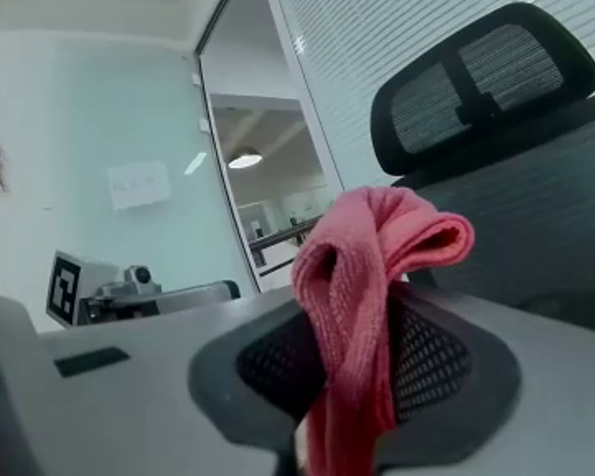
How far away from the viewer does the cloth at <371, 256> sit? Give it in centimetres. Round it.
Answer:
9 centimetres
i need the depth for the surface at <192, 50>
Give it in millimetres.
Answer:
1396 millimetres
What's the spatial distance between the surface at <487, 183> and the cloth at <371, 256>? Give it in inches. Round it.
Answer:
16 inches
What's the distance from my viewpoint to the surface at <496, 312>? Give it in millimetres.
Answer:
67 millimetres
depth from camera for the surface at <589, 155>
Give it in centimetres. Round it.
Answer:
20 centimetres
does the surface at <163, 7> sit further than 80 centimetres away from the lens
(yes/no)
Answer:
yes
